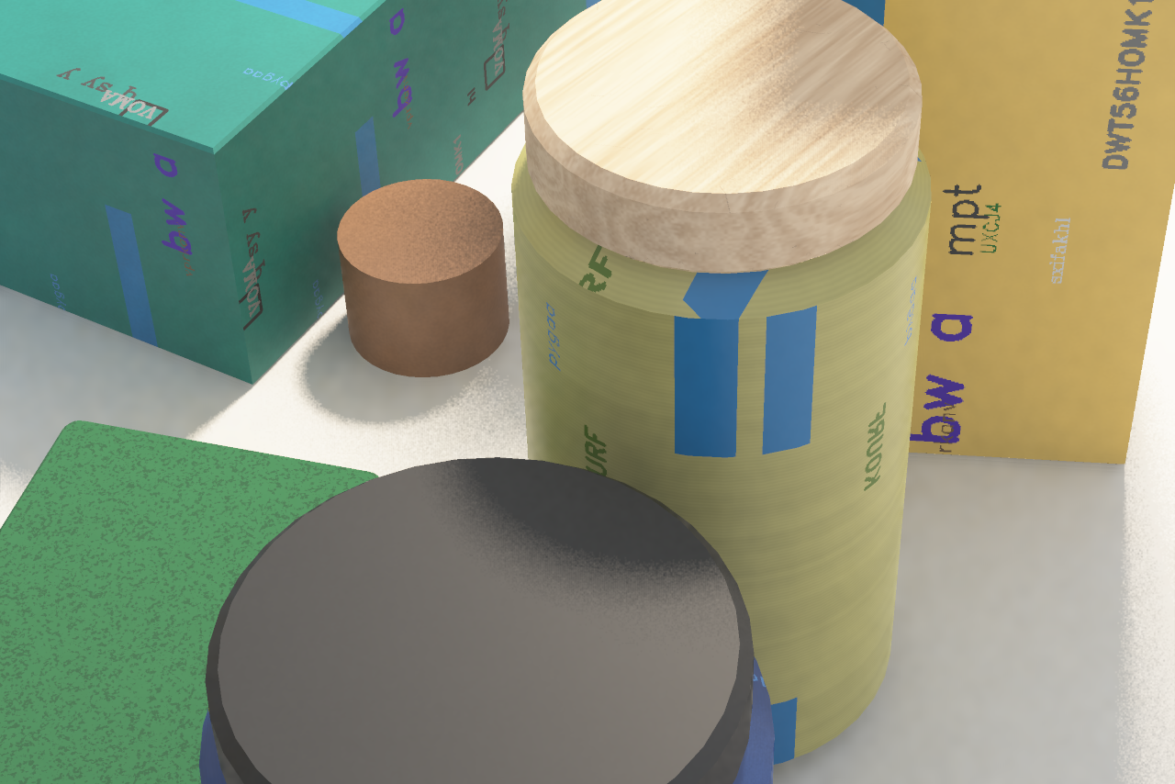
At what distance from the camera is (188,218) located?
48.6 cm

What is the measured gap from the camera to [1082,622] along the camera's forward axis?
1.496 ft

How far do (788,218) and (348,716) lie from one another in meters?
0.095

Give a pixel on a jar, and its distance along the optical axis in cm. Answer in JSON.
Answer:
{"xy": [736, 306], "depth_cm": 35.2}

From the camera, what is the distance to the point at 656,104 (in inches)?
14.09

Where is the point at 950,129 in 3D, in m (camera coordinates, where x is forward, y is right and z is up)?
(0.434, 0.066, 0.048)

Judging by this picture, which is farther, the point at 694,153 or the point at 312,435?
the point at 312,435

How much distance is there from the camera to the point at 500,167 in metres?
0.566

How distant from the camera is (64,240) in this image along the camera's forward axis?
0.514 metres

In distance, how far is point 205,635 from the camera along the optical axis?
16.82 inches

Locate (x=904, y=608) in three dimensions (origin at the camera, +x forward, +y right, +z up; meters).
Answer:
(0.460, 0.062, -0.042)

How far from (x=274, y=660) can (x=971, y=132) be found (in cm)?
17.6

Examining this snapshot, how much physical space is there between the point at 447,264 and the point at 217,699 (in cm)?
18.7

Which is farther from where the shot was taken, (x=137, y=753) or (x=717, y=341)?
(x=137, y=753)

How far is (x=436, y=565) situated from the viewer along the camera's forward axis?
1.123ft

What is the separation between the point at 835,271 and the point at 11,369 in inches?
9.10

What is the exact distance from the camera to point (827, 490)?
382mm

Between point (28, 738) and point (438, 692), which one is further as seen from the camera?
point (28, 738)
